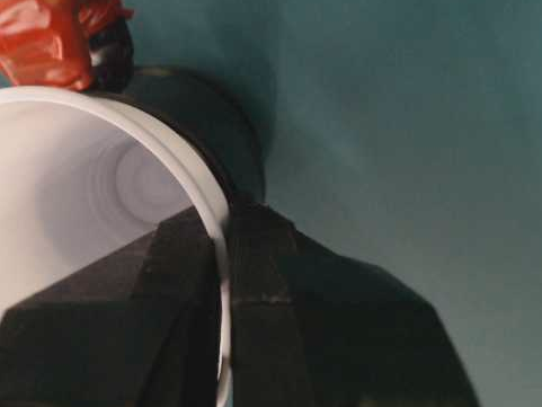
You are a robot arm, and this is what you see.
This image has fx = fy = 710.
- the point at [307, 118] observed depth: 9.0 in
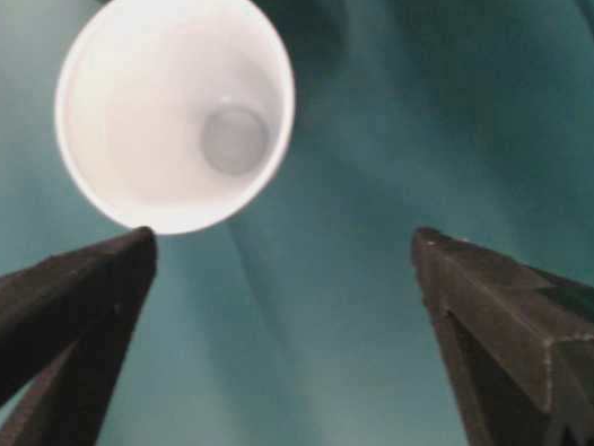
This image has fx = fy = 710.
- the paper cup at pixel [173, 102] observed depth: 11.1 in
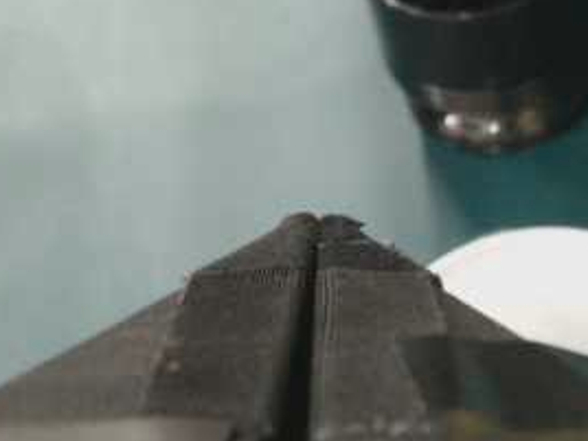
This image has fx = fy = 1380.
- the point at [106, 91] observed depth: 19.1 in
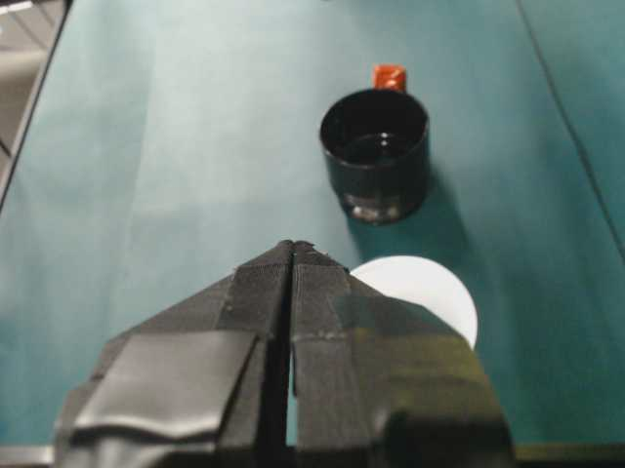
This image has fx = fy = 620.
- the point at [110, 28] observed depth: 25.8 in
